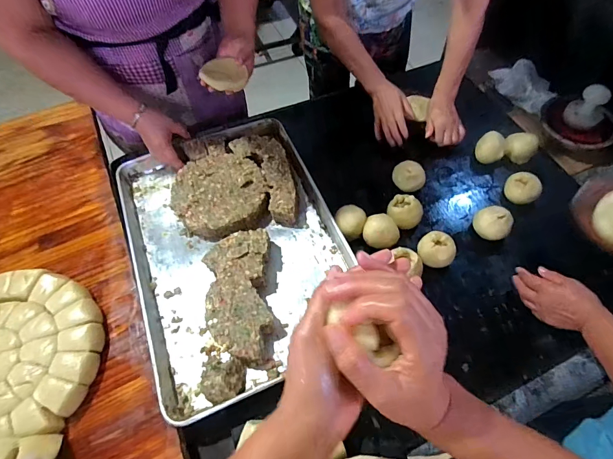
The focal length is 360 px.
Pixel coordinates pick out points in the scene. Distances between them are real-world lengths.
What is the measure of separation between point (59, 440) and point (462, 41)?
1084mm

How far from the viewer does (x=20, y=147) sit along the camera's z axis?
3.069 feet

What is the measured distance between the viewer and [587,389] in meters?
0.624

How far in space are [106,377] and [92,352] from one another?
49mm

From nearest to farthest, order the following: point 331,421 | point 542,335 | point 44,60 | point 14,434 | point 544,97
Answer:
point 331,421 < point 14,434 < point 542,335 < point 44,60 < point 544,97

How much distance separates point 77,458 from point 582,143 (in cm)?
119.0

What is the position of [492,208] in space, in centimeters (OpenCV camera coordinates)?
(40.8, -4.6, 76.2)

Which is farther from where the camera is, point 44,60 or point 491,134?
point 491,134

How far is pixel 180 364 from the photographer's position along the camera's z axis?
0.674 meters

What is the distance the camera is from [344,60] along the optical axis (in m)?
0.889

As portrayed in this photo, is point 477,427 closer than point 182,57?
Yes

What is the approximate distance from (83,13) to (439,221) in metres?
0.806

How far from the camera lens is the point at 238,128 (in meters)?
0.930

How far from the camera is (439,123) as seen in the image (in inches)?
33.82

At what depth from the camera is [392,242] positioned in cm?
74.8

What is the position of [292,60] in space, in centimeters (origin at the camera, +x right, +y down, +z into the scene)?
(-6.6, -90.2, 194.7)

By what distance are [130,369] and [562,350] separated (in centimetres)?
78.9

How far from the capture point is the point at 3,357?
63.9 centimetres

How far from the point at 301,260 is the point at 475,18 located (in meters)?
0.671

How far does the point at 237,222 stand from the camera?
2.550 feet

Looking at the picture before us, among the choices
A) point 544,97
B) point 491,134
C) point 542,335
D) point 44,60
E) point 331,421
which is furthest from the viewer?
point 544,97

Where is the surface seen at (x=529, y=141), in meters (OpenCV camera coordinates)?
(0.544, -0.215, 0.843)

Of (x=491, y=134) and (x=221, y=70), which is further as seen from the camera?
(x=491, y=134)
